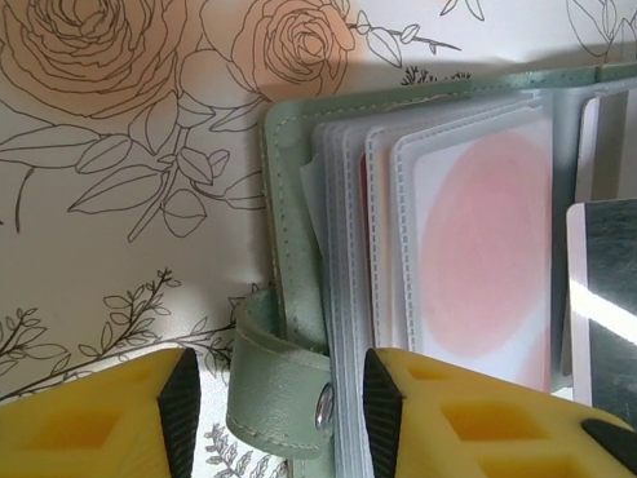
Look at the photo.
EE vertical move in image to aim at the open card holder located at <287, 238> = Up.
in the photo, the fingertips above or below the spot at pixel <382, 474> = Above.
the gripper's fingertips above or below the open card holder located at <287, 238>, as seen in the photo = Below.
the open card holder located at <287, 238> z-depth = 113 mm.
